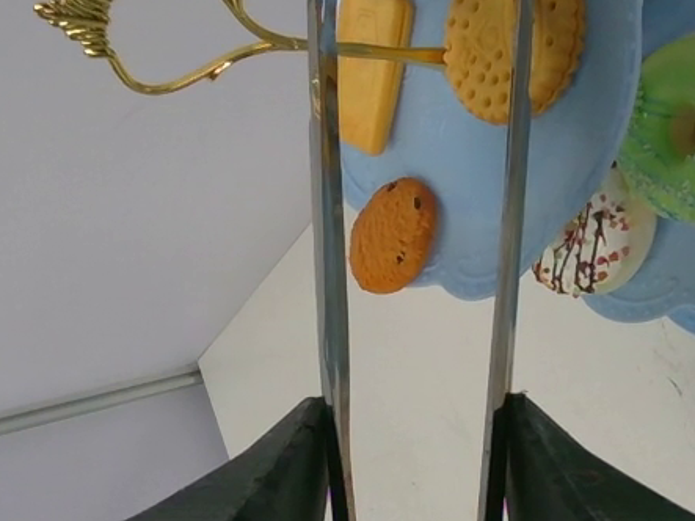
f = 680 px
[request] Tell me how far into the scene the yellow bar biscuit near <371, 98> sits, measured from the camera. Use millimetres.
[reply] 244 mm
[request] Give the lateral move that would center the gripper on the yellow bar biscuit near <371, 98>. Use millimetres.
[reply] left by 18 mm
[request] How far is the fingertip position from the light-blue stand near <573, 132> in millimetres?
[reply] 85 mm
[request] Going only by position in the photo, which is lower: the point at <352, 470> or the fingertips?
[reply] the point at <352, 470>
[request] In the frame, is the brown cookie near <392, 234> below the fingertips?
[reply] no
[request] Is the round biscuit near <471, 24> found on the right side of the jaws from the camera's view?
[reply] yes
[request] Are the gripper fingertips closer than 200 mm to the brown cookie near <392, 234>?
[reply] yes
